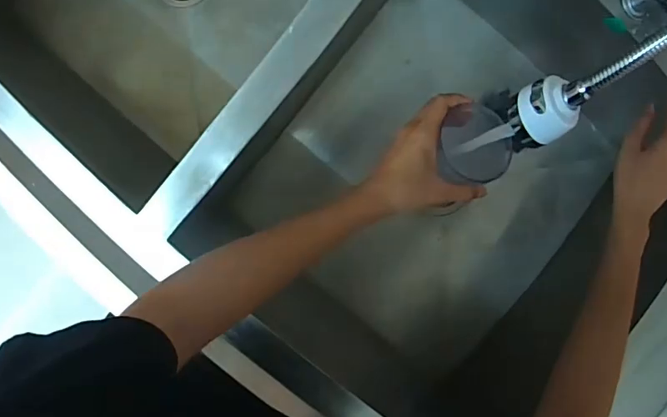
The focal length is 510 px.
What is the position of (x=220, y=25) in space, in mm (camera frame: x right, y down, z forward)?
(-179, -297, 777)

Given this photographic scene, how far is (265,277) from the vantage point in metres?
0.395

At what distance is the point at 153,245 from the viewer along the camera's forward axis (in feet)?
1.668

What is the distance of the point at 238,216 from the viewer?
738mm

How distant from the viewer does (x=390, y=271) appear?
2.910 feet

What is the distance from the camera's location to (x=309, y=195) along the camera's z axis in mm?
815

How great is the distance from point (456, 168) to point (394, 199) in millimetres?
75

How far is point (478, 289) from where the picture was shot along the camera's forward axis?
0.874 meters

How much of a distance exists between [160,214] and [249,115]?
0.139 meters

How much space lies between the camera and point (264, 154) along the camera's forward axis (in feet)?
2.513

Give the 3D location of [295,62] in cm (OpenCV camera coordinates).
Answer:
(-3.5, -14.2, 48.8)

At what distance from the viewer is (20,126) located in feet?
1.583

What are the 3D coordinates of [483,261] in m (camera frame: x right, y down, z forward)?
(0.266, 0.099, 0.873)

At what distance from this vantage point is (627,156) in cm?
44.0
